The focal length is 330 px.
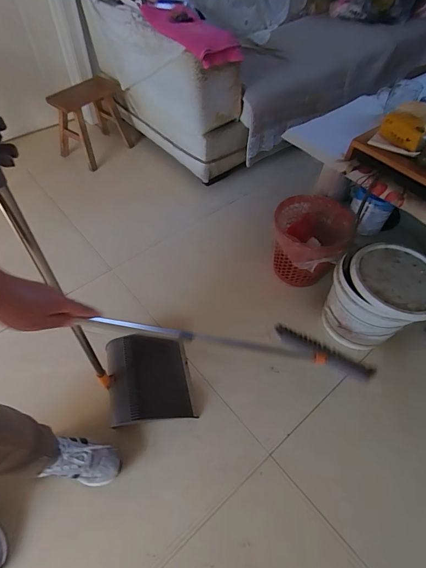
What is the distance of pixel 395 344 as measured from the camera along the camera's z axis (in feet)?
3.411

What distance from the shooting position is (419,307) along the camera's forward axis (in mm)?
810

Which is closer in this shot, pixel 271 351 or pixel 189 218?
pixel 271 351

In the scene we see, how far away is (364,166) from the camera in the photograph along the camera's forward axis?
835 mm

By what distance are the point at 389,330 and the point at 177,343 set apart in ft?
1.983

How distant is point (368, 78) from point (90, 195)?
52.64 inches

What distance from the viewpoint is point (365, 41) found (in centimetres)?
136.8

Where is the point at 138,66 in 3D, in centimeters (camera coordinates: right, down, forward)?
(-30.0, -87.8, 132.3)

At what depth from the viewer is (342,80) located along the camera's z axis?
1.249 meters

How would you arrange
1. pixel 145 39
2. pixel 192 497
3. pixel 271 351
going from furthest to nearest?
pixel 145 39
pixel 192 497
pixel 271 351

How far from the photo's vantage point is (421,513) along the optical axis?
0.804m

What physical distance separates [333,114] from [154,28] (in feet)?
2.230

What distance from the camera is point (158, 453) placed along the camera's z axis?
856 mm

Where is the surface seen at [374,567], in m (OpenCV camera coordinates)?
(0.362, 0.637, 0.750)

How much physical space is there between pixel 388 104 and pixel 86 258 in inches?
44.67

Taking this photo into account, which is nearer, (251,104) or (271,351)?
(271,351)

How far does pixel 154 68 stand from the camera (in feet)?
4.074

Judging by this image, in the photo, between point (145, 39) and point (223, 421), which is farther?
point (145, 39)

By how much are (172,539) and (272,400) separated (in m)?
0.410

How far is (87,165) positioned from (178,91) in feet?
2.254

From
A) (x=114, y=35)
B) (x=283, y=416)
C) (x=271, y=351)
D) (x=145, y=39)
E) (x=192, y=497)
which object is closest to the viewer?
(x=271, y=351)

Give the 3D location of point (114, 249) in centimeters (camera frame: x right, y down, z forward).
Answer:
(-40.4, -14.2, 133.5)

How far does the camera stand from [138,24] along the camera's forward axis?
46.40 inches
